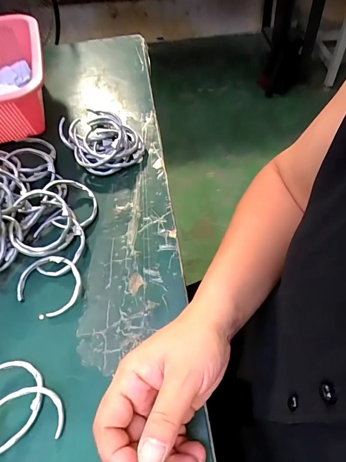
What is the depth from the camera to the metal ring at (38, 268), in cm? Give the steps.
Edge pixels: (16, 288), (82, 288)
Physical size across the view ~ 6.6 cm
Size in pixels = 82 - 16 = 66 px
Focal length ~ 310 px
Depth = focal length * physical size / size in pixels = 310 * 6.6 / 66 = 31.0 cm
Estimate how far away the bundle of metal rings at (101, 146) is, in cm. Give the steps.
Edge pixels: (61, 140), (143, 140)
Physical size across the view ~ 10.8 cm
Size in pixels = 143 - 61 = 82 px
Depth = focal length * physical size / size in pixels = 310 * 10.8 / 82 = 40.8 cm
